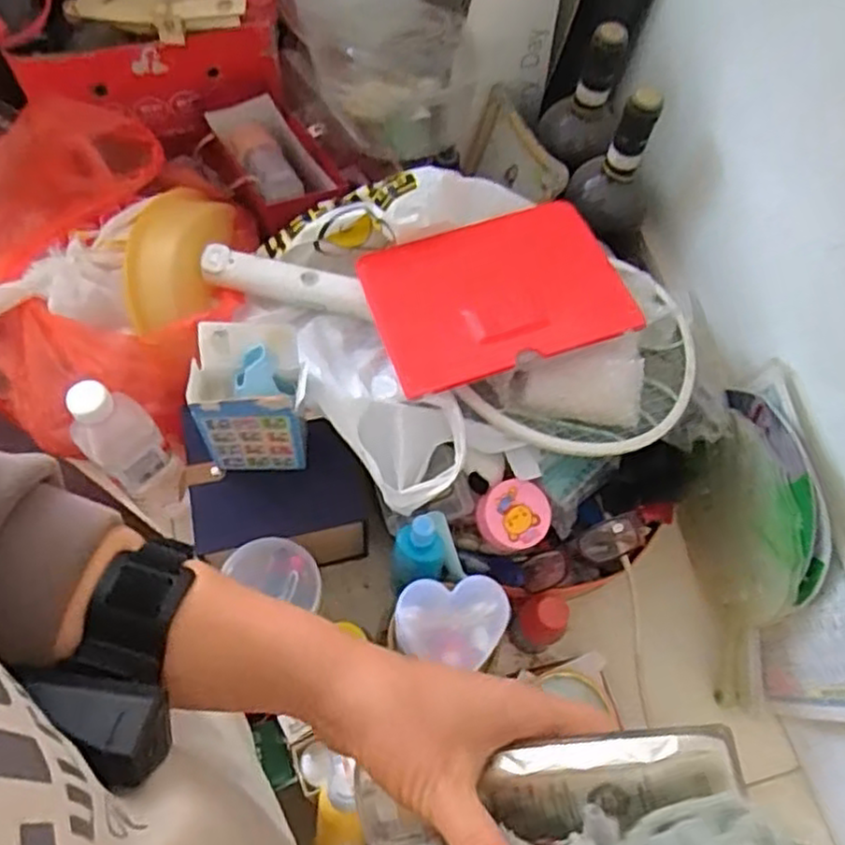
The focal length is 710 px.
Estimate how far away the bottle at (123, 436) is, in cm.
62.9
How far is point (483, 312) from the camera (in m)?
0.63
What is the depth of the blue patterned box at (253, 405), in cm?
60.4
